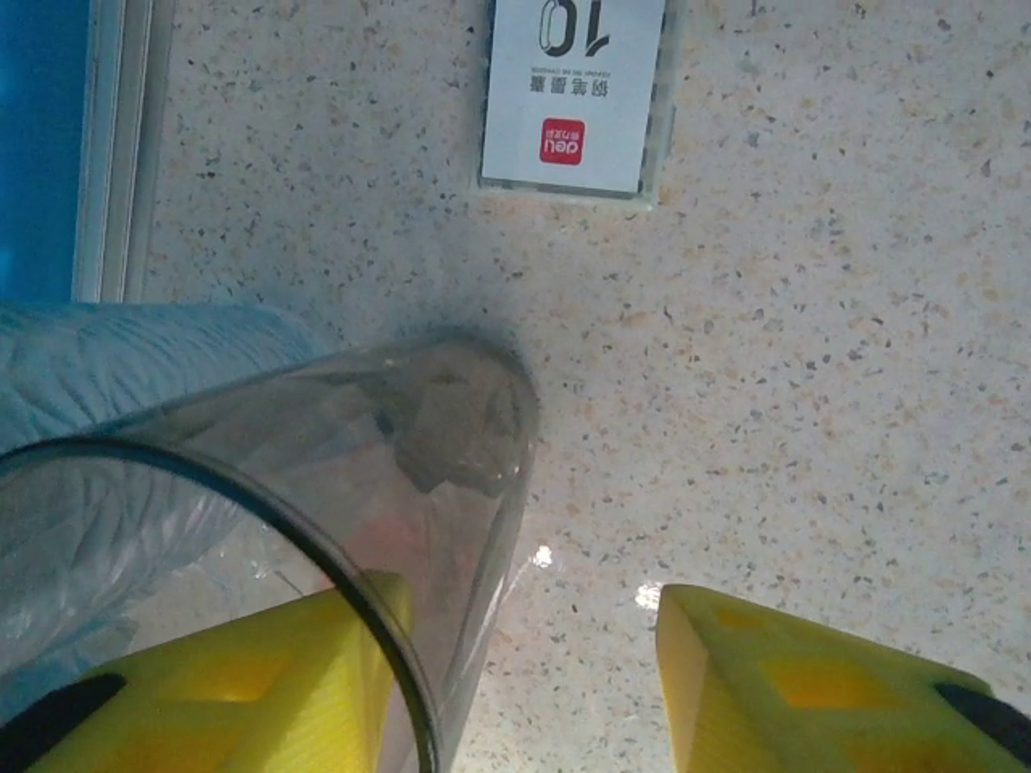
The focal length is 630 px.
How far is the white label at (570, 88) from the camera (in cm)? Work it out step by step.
True size ≈ 4.5 cm
Edges: (489, 80), (650, 97)
Size in pixels = √((650 − 489)² + (97 − 80)²) = 162 px
Depth = focal length × true size / size in pixels = 630 × 4.5 / 162 = 17.5 cm
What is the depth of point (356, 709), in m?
0.08
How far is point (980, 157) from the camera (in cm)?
16.4
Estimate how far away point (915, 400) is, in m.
0.18
